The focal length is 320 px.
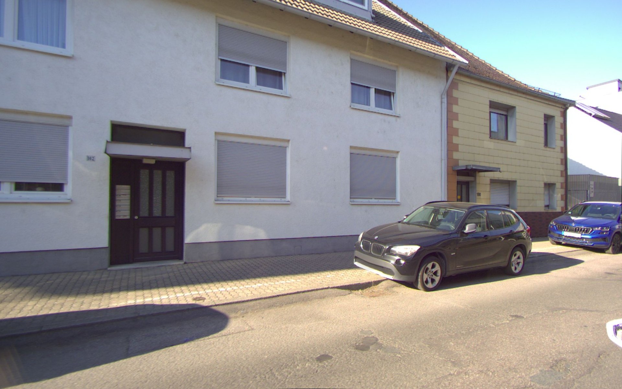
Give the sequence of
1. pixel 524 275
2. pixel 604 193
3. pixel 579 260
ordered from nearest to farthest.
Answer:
pixel 524 275 < pixel 579 260 < pixel 604 193

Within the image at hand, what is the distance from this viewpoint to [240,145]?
7.98 meters

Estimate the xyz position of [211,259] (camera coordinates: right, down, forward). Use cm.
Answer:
(-242, 142, 753)

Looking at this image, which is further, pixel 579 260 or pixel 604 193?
pixel 604 193

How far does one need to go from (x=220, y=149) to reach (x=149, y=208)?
2.05 m

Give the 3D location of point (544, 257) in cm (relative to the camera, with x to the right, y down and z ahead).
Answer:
(690, 175, 953)

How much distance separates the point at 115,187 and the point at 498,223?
8683 mm

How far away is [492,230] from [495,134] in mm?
8476

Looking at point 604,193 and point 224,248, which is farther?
point 604,193

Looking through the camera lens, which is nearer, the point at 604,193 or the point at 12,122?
the point at 12,122

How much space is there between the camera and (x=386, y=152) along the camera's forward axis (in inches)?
401

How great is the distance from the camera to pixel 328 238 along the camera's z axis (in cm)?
904

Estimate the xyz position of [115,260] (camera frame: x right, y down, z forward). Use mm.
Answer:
(-4232, 1312, 6835)

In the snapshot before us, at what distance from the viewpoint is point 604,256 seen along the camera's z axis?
9.82 metres

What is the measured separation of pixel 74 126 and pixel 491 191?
45.6 ft

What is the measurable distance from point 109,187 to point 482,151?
12366 mm

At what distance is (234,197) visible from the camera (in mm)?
7893

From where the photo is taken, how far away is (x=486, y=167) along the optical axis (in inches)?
494

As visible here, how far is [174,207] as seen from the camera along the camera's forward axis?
7481 mm

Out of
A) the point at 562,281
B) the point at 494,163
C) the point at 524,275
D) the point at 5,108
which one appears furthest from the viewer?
the point at 494,163

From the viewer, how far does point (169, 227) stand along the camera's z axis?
23.9ft

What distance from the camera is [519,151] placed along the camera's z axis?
1360 cm

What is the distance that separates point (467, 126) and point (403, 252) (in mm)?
8218
